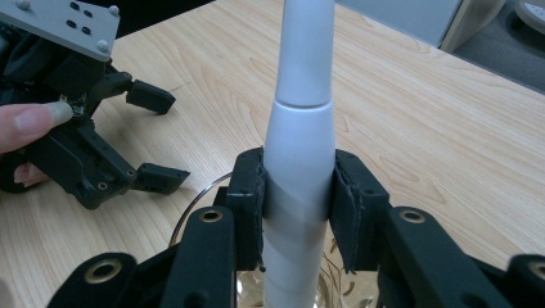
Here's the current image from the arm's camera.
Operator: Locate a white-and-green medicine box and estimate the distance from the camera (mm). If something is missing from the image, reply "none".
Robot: none
Operator: In this picture, how far from the camera is the smooth white plastic handle? Give it in mm. Roughly is fine. If something is missing from the image, reply "none".
Robot: 84 millimeters
Operator: If I'm looking through this camera, how far away is the point at (x=223, y=223)? Give it in mm. Roughly is fine.
Robot: 66 millimeters
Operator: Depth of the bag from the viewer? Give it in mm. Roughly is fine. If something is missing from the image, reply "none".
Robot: none
Operator: Estimate the real-world distance between the point at (x=455, y=123) and the point at (x=424, y=62). Give it in mm. Roughly is fine.
Robot: 98 millimeters
